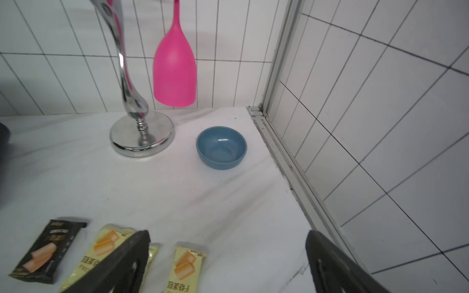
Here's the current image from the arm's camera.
Q1. What is the current distance between the fingertips and the black cookie packet @ (36, 267)?
A1. approximately 32.4 centimetres

